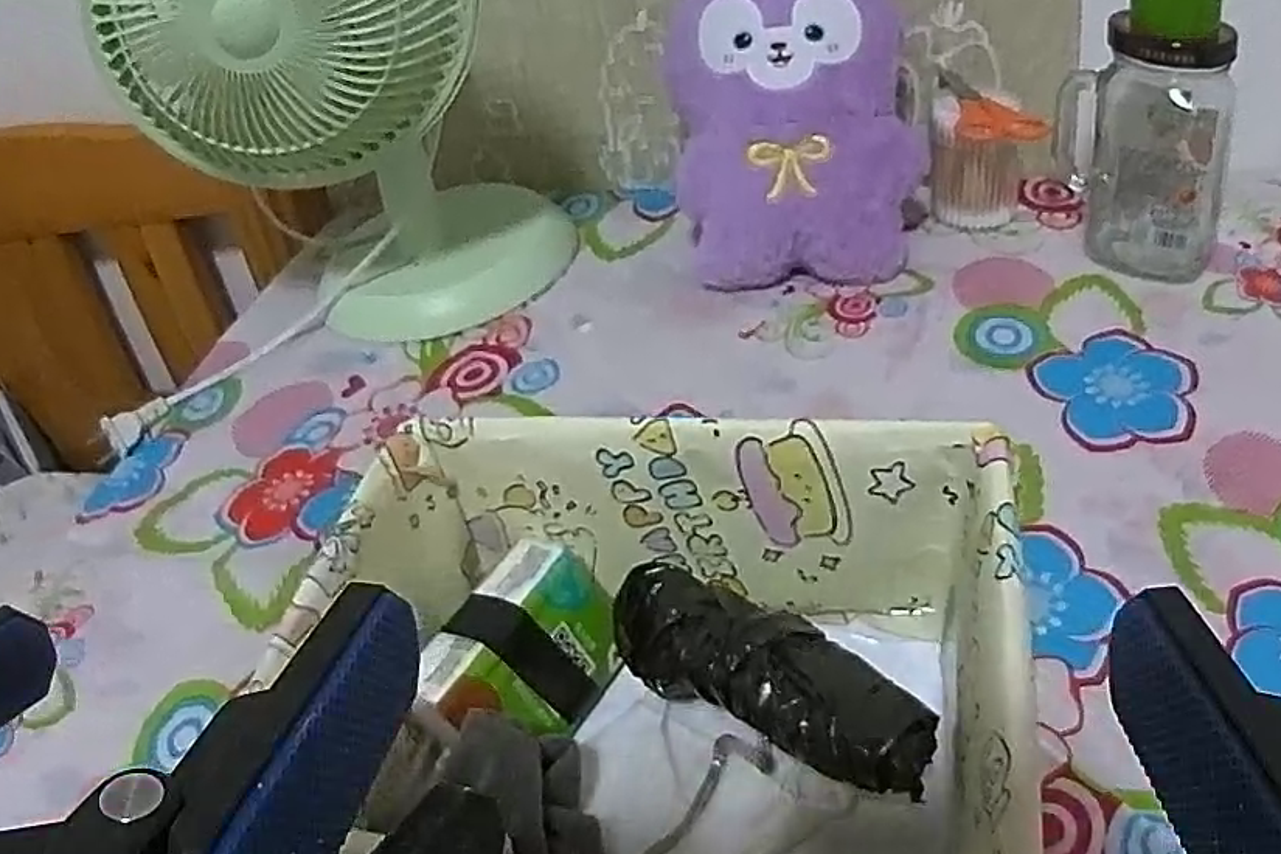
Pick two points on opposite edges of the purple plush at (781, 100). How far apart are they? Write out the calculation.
Actual size ≈ 12.2 cm
Edges: (677, 112), (895, 89)
Apparent size = √((895 - 677)² + (112 - 89)²) = 219 px
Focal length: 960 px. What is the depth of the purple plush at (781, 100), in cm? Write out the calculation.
Distance = focal length · actual size / apparent size = 960 · 12.2 / 219 = 53.5 cm
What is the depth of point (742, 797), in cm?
24.6
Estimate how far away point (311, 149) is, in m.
0.435
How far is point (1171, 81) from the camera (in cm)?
44.5
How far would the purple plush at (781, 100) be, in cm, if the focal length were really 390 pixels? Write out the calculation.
Distance = focal length · actual size / apparent size = 390 · 12.2 / 219 = 21.7 cm
